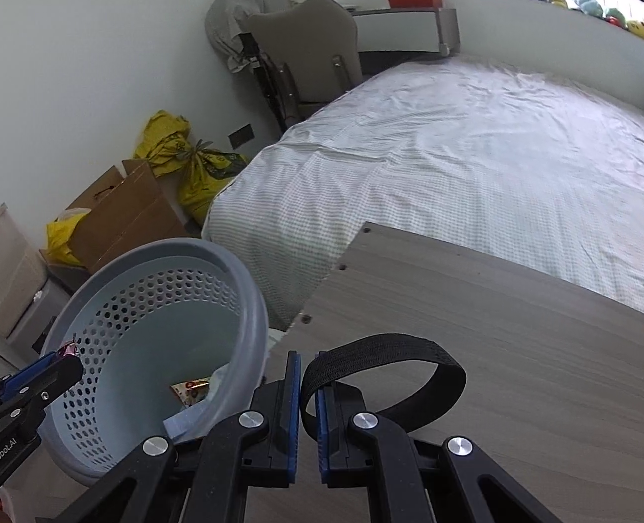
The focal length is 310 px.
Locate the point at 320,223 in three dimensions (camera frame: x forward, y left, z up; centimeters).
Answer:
(45.7, 0.2, 5.6)

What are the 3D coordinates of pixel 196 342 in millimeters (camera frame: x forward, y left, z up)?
(400, 178, -113)

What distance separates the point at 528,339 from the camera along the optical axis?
17.9 cm

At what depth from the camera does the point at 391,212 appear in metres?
0.439

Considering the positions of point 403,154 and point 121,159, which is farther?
point 121,159

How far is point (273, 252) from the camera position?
0.487 m

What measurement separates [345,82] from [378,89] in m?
0.283

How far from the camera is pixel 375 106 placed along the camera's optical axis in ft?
2.502

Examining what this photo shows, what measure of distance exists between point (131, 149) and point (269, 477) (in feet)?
4.564

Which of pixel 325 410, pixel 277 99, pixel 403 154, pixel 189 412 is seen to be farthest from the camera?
pixel 277 99

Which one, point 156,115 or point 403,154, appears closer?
point 403,154

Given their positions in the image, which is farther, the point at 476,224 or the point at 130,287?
the point at 476,224

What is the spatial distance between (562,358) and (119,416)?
0.472 meters

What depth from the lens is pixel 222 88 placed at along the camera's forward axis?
1.338 m

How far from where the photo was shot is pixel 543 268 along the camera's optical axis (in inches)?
12.54

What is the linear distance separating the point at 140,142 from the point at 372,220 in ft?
3.825

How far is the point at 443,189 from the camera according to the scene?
457mm

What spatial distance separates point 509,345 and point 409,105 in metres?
0.745

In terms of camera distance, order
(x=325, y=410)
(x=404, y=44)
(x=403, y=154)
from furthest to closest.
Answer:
1. (x=404, y=44)
2. (x=403, y=154)
3. (x=325, y=410)

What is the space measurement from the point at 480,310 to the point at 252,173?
0.556 m

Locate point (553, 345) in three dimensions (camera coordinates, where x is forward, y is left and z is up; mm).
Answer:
(169, -169, -56)

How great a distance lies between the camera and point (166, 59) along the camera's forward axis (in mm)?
1039

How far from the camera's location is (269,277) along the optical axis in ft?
1.736
